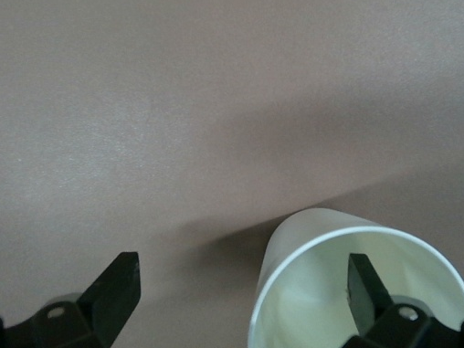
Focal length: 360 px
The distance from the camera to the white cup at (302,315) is 0.189 m.
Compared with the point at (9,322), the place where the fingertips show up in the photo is higher.
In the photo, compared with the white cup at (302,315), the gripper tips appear higher.
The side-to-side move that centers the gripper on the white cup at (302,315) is 0.030 m right.
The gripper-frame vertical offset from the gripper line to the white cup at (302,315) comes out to 0.034 m down.
